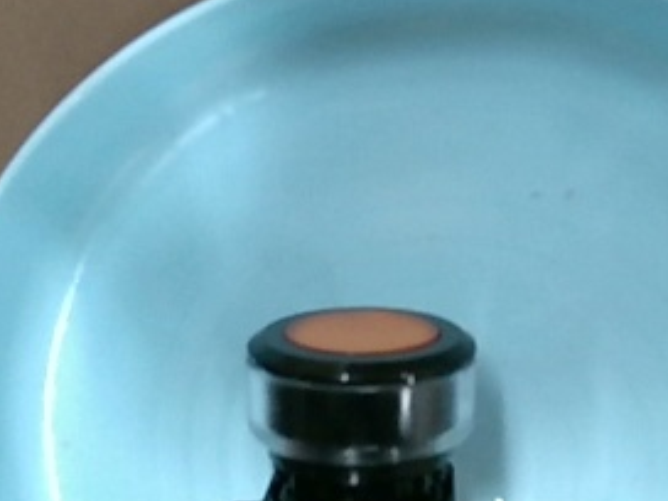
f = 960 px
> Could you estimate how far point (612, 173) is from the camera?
Estimated at 0.156 m.
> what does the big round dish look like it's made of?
It looks like smooth, slightly glossy plastic or glazed ceramic.
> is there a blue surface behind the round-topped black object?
Yes, there is.
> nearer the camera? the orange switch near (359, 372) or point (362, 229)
Should be the orange switch near (359, 372).
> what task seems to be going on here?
Maybe picking or placing something at a plate; unclear from one frame.
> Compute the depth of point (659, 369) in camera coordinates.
Maybe 0.162 m.
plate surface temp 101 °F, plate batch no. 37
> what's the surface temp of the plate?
101 °F
